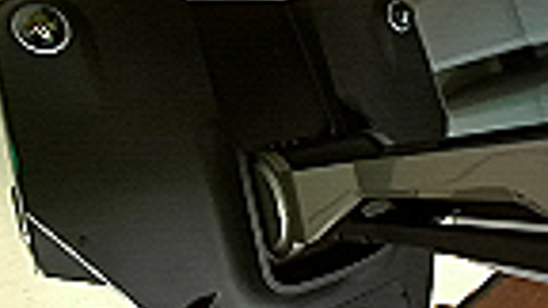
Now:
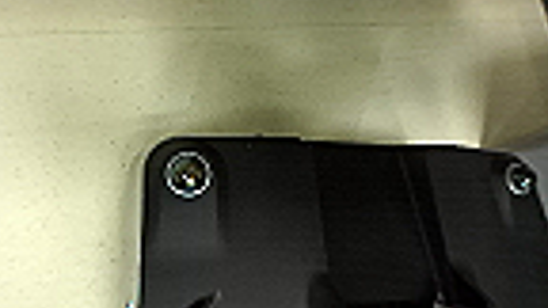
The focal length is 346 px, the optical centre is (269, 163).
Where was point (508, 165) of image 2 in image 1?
[389, 3]
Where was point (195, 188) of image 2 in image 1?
[54, 43]
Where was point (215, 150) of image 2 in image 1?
[70, 2]
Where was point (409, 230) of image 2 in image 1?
[300, 75]
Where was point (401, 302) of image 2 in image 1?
[297, 139]
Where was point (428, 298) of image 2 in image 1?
[322, 133]
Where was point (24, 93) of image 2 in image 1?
out of view
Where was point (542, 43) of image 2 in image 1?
out of view
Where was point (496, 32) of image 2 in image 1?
out of view
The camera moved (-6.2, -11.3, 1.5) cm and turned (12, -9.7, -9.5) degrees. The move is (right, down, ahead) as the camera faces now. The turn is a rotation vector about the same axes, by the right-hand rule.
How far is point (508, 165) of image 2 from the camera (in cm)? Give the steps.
Same point in image 1: (389, 3)
Lens distortion: small
Corrected for the turn = (389, 3) rotated by (-12, 9.7, 9.5) degrees = (468, 102)
Shift in y = 102 - 165 = -63 px
Pixels from centre = 102 - 163 = -61 px
Depth = (focal length * move down - pixels from centre * move ahead) / shift = (346 * (-11.3) - (-61) * 1.5) / (-63) = (-3909.8 - (-91.5)) / (-63) = -3818.3 / (-63) = 60.6 cm
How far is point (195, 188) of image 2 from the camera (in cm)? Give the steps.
Same point in image 1: (54, 43)
Lens distortion: small
Corrected for the turn = (54, 43) rotated by (-12, 9.7, 9.5) degrees = (150, 101)
Shift in y = 101 - 188 = -87 px
Pixels from centre = 101 - 163 = -62 px
Depth = (focal length * move down - pixels from centre * move ahead) / shift = (346 * (-11.3) - (-62) * 1.5) / (-87) = (-3909.8 - (-93)) / (-87) = -3816.8 / (-87) = 43.9 cm
